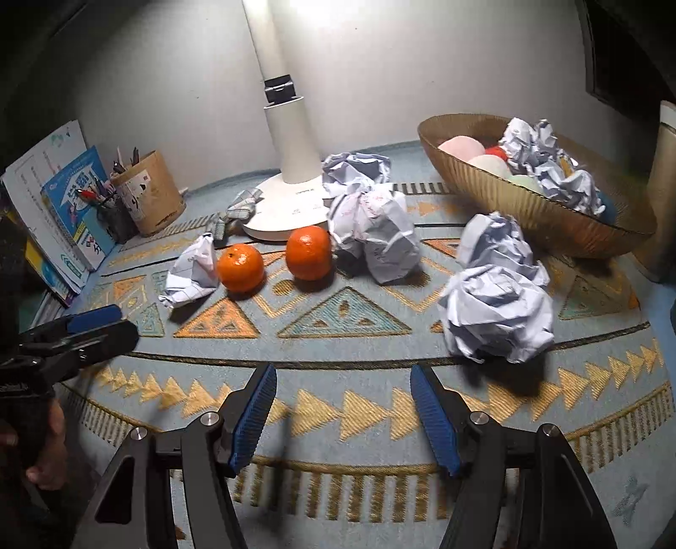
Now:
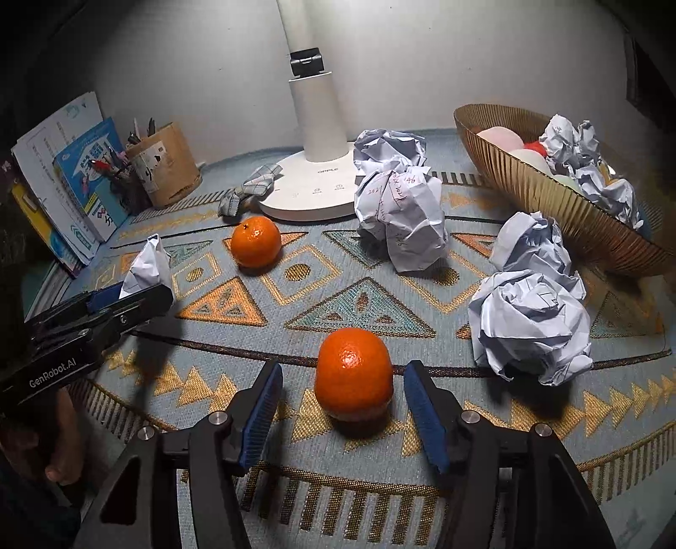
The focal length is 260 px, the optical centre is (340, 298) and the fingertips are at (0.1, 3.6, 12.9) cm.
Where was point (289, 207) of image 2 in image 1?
[272, 229]
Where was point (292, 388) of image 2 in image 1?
[286, 389]
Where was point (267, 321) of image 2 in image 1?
[260, 332]
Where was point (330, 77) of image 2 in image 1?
[302, 102]
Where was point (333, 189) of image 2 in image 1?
[311, 209]
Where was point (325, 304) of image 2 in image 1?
[311, 313]
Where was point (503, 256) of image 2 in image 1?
[466, 255]
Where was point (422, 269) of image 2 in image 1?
[401, 277]
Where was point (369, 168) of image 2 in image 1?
[335, 191]
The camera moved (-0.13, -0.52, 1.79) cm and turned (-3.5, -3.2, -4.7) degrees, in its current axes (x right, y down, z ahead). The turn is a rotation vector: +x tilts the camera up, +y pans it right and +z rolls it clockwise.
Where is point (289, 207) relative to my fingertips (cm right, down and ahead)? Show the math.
Match in image 1: (272, 229)
Lens distortion: small
Corrected for the turn = (272, 229) rotated by (3.5, 3.2, 4.7) degrees = (293, 208)
Parallax in x = 293 − 289 = 4 px, too small to triangulate
Estimated depth ≈ 20.5 cm
Right of the camera ≈ -4.3 cm
Down from the camera ≈ -7.5 cm
Offset = (right, down, depth) − fingertips = (-4.3, -7.5, 20.5) − (0.1, 3.6, 12.9) = (-4.4, -11.1, 7.6) cm
Between the fingers? no
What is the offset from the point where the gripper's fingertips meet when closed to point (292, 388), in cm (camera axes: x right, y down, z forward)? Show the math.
Match in image 1: (286, 389)
Lens distortion: small
Corrected for the turn = (286, 389) rotated by (3.5, 3.2, 4.7) degrees = (295, 367)
Parallax in y = 367 − 388 = -21 px
Pixels from centre = 367 − 298 = 69 px
Depth = (focal length × move down − pixels from centre × move ahead) / parallax = (260 × (-0.52) − 69 × 1.79) / (-21) = (-135.2 − 123.51) / (-21) = -258.71 / (-21) = 12.3 cm
Right of the camera ≈ -2.4 cm
Down from the camera ≈ 4.5 cm
Offset = (right, down, depth) − fingertips = (-2.4, 4.5, 12.3) − (0.1, 3.6, 12.9) = (-2.5, 0.9, -0.6) cm
Between the fingers? maybe
